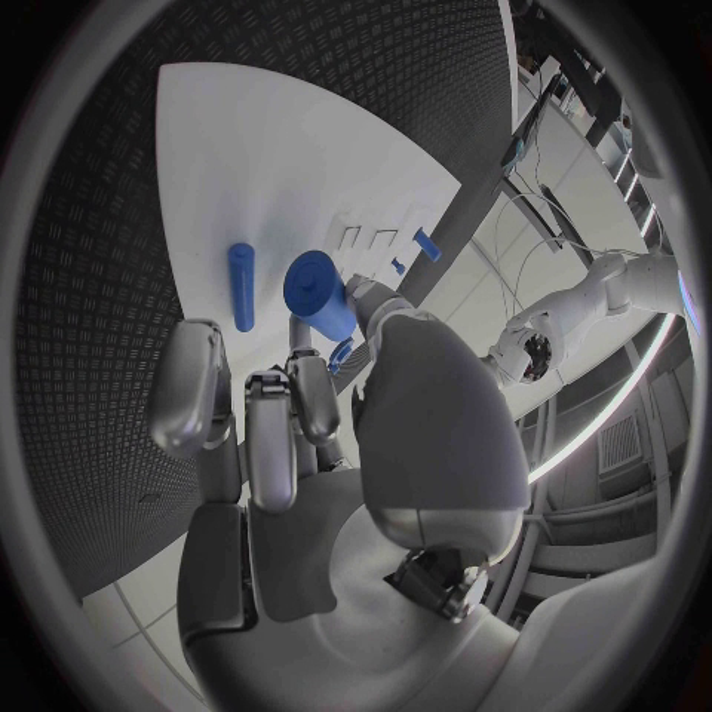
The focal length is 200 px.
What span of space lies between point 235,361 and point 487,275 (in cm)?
171.8

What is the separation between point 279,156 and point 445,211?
0.359 metres

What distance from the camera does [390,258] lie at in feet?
0.863

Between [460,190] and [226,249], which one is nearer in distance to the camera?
[226,249]

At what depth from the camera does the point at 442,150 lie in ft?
0.555

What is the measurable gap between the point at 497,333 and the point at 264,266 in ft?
5.984

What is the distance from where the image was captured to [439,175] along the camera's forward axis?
0.198m

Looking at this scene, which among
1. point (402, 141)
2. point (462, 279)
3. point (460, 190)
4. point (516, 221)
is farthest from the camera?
point (462, 279)

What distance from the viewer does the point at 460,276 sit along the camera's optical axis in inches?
57.81

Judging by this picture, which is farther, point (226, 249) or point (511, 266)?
point (511, 266)

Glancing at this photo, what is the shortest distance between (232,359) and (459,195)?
439 mm

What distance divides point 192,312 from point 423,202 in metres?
0.263

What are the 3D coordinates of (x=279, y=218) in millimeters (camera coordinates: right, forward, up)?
(-44, 104, 64)

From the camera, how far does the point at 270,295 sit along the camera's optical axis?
14.5 cm

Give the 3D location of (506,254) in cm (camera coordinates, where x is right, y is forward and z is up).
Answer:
(114.2, 115.4, 58.9)

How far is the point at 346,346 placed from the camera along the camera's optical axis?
39.3 cm

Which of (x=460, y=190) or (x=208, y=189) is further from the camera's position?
(x=460, y=190)

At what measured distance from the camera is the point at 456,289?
60.40 inches

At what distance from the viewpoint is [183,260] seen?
7.4cm

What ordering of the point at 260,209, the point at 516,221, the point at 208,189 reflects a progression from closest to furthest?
1. the point at 208,189
2. the point at 260,209
3. the point at 516,221

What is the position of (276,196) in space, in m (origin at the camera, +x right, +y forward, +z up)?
(-0.042, 0.093, 0.070)

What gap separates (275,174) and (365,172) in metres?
0.073

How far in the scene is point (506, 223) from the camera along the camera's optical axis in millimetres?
1061
